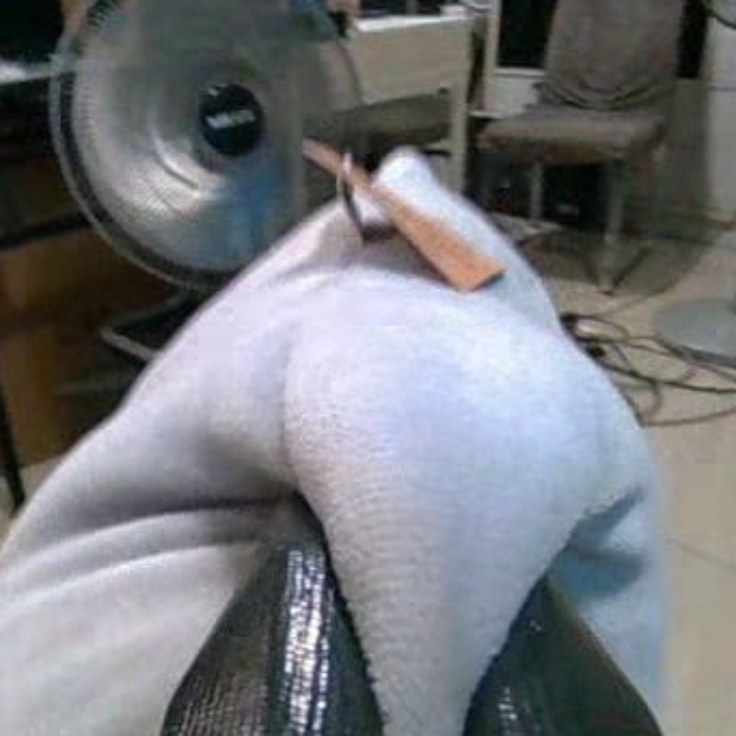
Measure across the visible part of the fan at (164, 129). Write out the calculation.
Real span ≈ 40.6 cm
Edges: (76, 199), (318, 7)
Span in pixels = √((318 - 76)² + (199 - 7)²) = 309 px
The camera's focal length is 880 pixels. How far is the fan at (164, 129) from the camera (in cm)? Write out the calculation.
Distance = focal length · real span / span in pixels = 880 · 40.6 / 309 = 115.6 cm
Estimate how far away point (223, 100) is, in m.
1.086
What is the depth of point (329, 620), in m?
0.064
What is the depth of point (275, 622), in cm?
6.4
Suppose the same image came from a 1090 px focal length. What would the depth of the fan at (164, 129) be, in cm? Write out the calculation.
Distance = focal length · real span / span in pixels = 1090 · 40.6 / 309 = 143.2 cm
